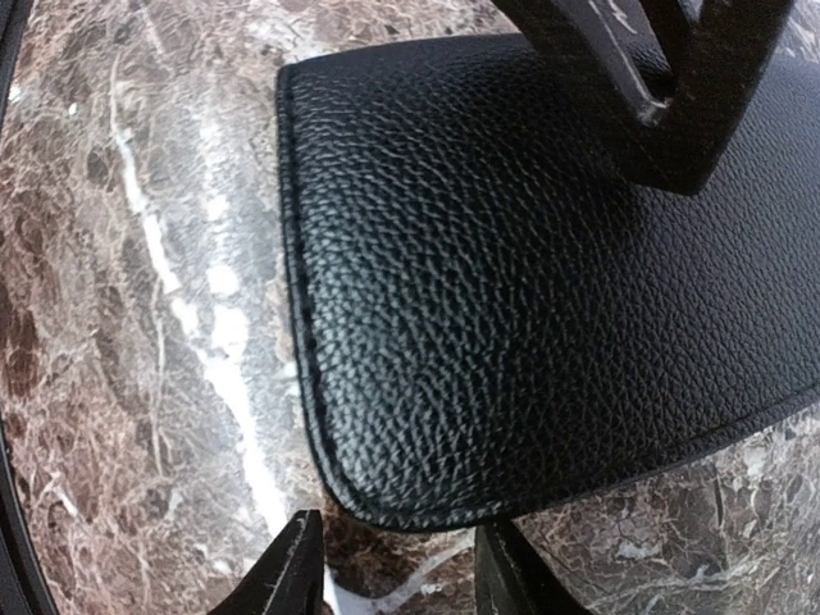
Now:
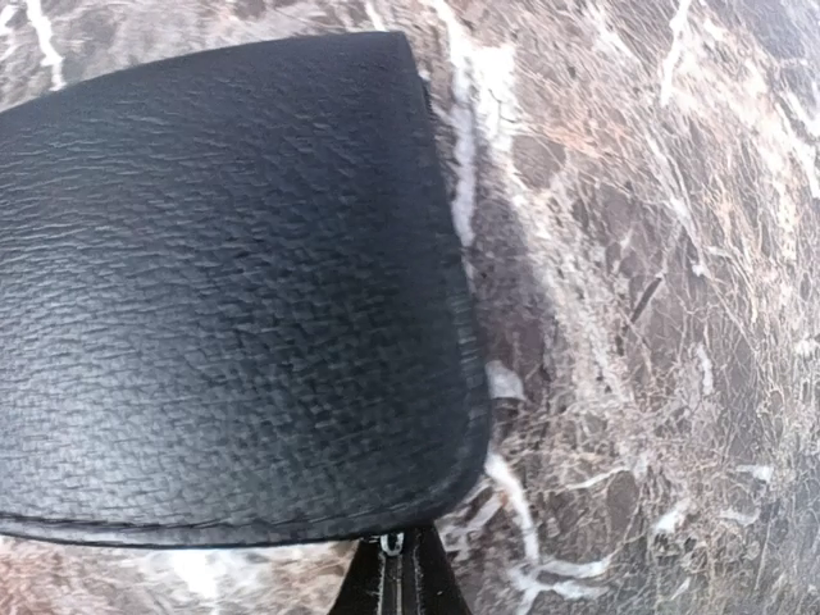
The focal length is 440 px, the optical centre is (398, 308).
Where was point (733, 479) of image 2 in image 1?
out of view
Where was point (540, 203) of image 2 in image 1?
out of view
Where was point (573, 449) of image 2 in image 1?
out of view
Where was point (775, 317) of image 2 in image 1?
out of view
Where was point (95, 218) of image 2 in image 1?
out of view
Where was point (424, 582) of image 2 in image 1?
on the gripper
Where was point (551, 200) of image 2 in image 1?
out of view
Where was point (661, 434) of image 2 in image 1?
out of view
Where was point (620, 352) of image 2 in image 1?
out of view
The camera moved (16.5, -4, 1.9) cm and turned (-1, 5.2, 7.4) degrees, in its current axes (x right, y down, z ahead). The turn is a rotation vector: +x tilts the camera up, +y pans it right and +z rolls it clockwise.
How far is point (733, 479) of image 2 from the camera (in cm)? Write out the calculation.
Match in image 1: out of view, so can't triangulate
Depth ≈ 10.9 cm
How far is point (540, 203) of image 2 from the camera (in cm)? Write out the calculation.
Match in image 1: out of view, so can't triangulate
Depth ≈ 10.9 cm
